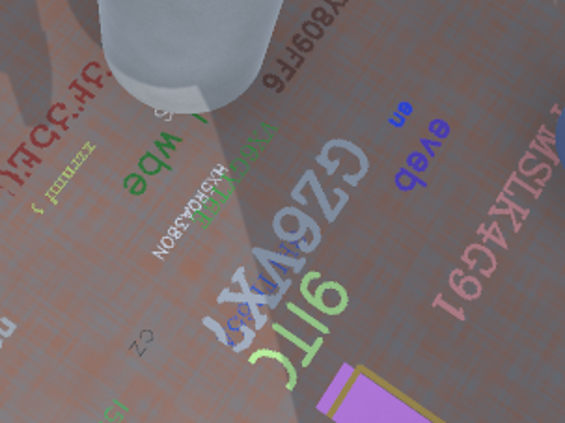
<question>Where along the depth axis is pixel (338, 150), counting from the camera? In centimeters, please. Digits only.</question>
<answer>33.1</answer>
<question>I need the actual distance from pixel (172, 192) to pixel (556, 245), not the on-screen one. In centimeters, please. Digits only.</question>
<answer>17.2</answer>
<question>Where along the depth axis is pixel (101, 420), counting from the camera? In centimeters, please. Digits only.</question>
<answer>27.8</answer>
<question>Guess how far pixel (172, 192) is from the lens. In centimeters, please. Digits only.</question>
<answer>31.1</answer>
<question>distance from camera to pixel (245, 252)? In centimeters, please. Digits only.</question>
<answer>30.9</answer>
<question>Give me the depth of pixel (483, 265). In centimeters, please. Digits only.</question>
<answer>32.8</answer>
<question>How far back from the lens is pixel (556, 245)? In centimeters, please. Digits only.</question>
<answer>33.8</answer>
